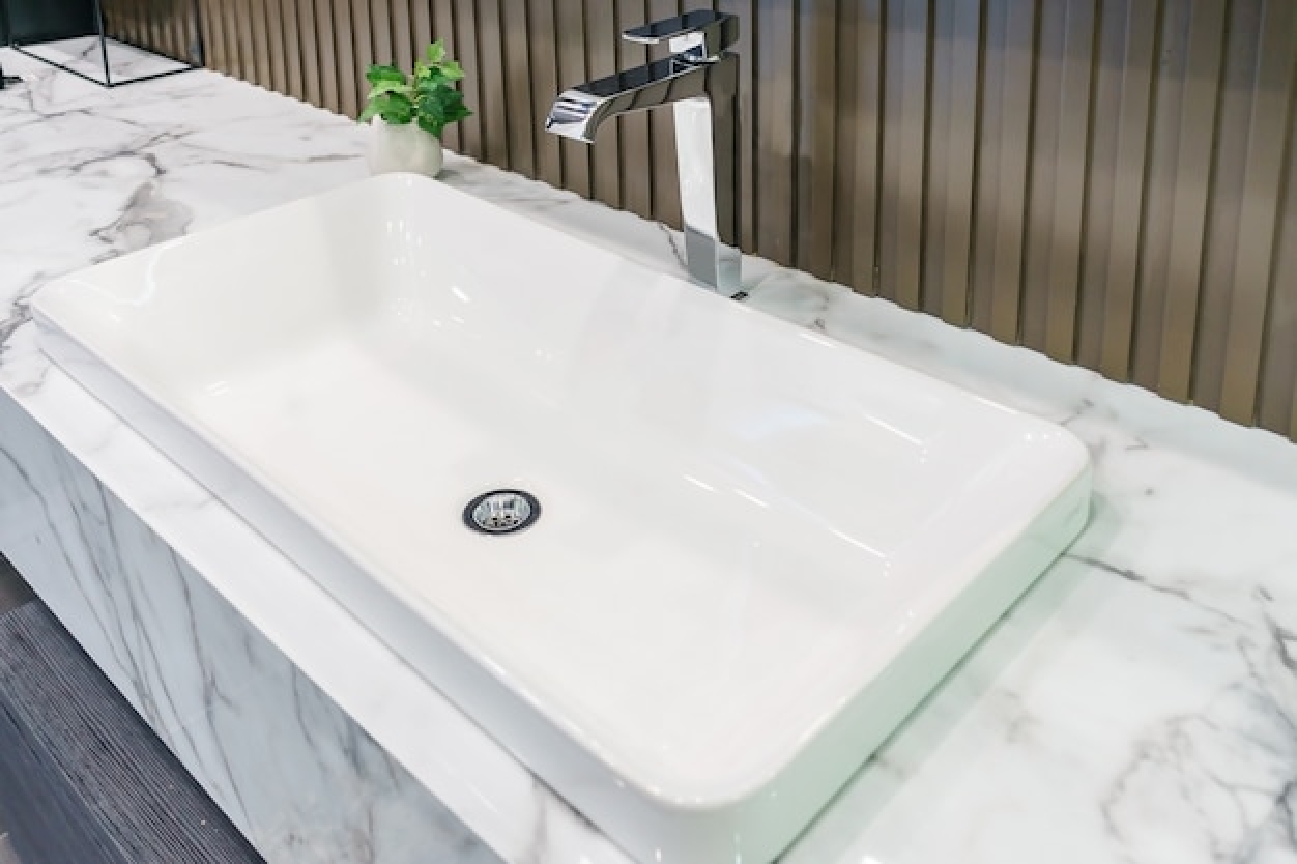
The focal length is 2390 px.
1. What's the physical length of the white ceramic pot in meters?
0.08 m
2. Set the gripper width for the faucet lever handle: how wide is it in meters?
0.04 m
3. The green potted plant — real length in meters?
0.15 m
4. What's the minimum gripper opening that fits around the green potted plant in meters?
0.09 m
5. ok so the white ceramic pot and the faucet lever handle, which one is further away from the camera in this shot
the white ceramic pot
